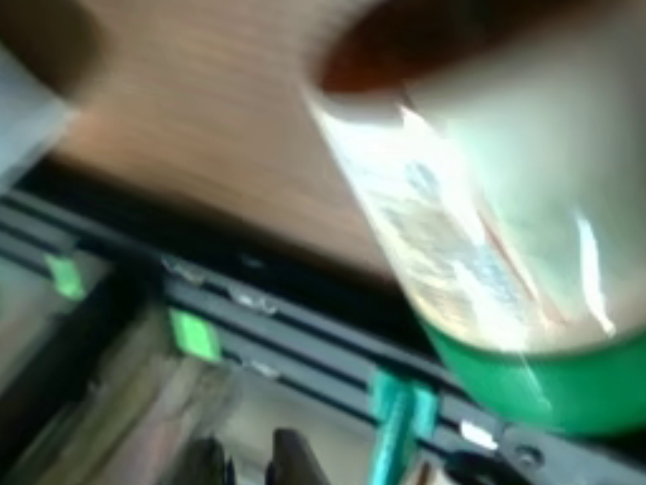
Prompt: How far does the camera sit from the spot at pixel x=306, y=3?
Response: 212 millimeters.

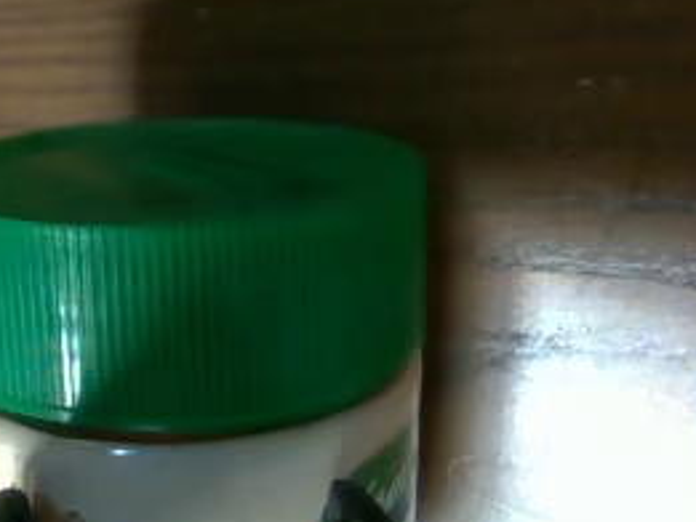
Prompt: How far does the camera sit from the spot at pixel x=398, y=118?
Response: 134 millimeters.

